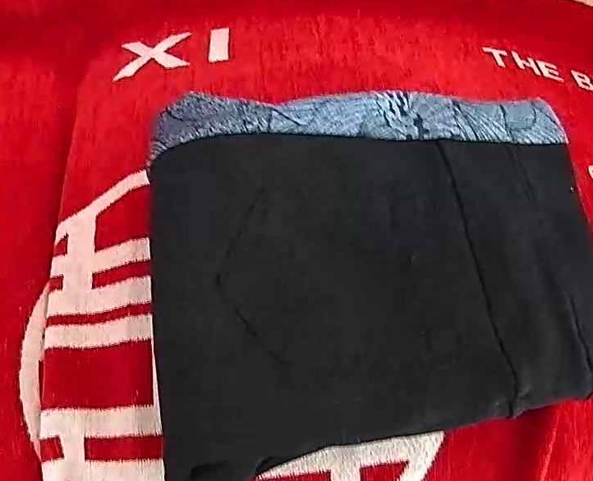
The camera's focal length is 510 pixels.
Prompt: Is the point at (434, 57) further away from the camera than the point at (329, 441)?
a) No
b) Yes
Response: b

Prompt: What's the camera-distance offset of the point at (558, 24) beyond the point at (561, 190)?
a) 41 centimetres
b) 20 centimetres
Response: b

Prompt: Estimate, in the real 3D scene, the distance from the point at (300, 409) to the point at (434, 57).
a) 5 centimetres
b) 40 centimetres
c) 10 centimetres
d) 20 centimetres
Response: b

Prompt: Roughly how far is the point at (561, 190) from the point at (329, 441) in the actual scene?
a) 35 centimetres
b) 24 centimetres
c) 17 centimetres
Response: b

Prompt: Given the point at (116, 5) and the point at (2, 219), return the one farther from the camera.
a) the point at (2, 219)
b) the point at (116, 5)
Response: b

